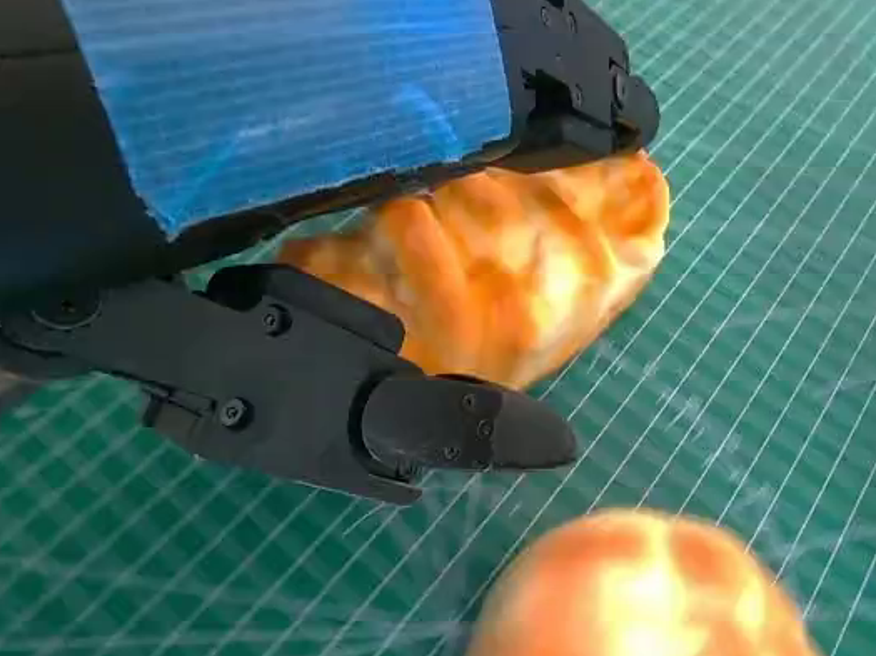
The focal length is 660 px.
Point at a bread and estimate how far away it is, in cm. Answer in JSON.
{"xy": [638, 618], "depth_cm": 11.7}
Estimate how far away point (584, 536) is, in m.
0.14
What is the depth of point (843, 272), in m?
0.23
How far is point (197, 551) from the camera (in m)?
0.16
